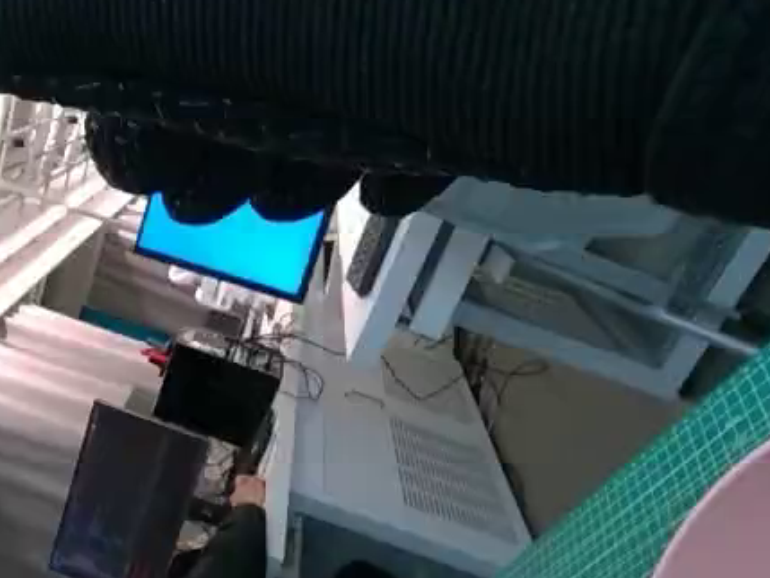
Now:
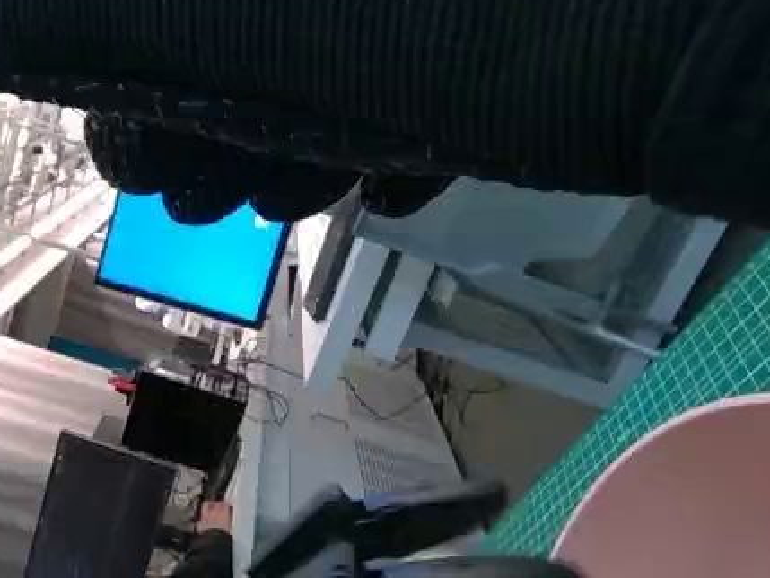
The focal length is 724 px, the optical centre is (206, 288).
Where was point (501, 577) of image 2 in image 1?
moved
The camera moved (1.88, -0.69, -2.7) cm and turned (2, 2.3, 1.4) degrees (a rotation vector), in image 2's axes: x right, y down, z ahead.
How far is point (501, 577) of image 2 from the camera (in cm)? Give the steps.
In image 1: it moved, so can't triangulate
Depth ≈ 16.9 cm
